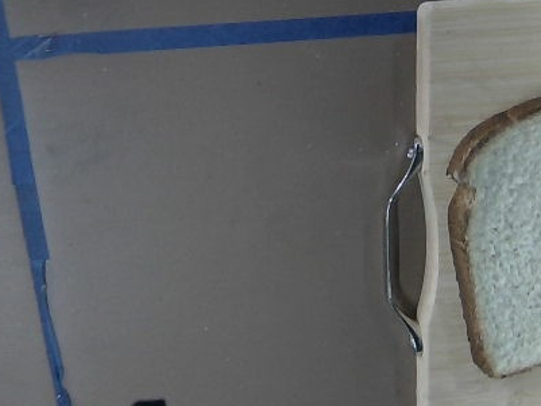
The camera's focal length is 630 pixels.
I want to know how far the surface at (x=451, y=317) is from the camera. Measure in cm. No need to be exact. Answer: around 32 cm
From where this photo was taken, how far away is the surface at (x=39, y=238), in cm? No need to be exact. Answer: around 31 cm
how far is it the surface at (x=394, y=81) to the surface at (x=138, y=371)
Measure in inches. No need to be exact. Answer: around 8 in
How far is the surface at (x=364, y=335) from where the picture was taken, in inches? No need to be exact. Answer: around 13 in
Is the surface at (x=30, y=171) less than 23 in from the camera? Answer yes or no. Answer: yes
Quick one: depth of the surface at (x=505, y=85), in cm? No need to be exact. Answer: around 28 cm
